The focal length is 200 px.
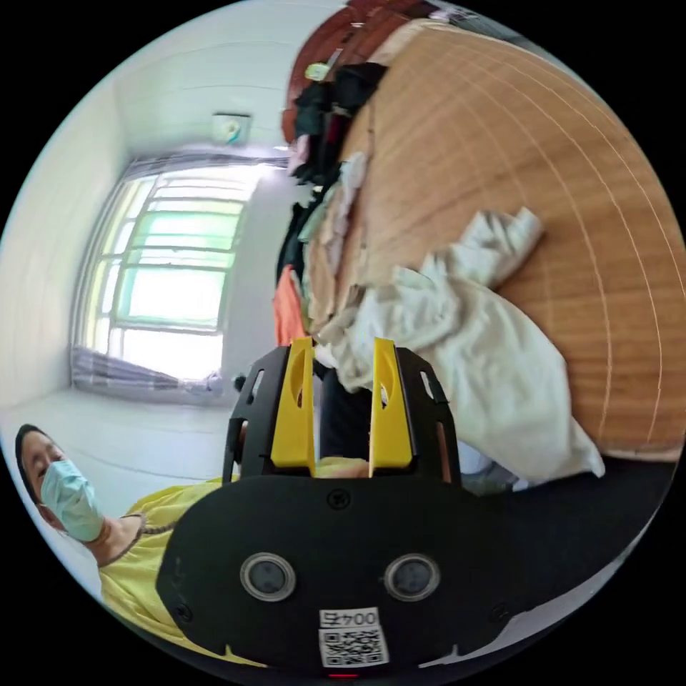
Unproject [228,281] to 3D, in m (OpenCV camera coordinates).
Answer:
(-1.153, -0.660, 1.737)

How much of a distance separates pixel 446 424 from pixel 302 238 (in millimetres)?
743

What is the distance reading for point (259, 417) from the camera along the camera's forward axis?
0.232 feet

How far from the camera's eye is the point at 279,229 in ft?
6.038

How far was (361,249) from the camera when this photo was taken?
54.4cm

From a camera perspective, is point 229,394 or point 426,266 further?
point 229,394

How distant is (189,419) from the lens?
128.9cm

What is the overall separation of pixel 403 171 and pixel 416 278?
315 millimetres

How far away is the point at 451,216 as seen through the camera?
0.260m

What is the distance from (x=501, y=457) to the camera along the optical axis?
6.31 inches

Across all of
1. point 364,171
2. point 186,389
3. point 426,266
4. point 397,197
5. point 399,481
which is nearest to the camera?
point 399,481

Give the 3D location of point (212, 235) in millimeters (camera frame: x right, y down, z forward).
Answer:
(-1361, -1158, 1616)

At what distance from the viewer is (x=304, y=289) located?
2.448ft

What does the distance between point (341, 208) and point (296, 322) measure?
1.527 ft

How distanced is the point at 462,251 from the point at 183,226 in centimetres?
246.6

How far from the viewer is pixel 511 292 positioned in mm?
176

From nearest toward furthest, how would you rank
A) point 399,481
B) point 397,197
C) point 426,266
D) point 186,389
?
point 399,481 < point 426,266 < point 397,197 < point 186,389

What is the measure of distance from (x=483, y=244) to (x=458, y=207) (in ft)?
0.376

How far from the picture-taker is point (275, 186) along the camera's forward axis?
5.685ft

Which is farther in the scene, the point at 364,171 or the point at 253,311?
the point at 253,311

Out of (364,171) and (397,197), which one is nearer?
(397,197)

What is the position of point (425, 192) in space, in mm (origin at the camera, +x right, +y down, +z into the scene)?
(162, -308, 309)

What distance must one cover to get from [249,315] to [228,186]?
1.543m
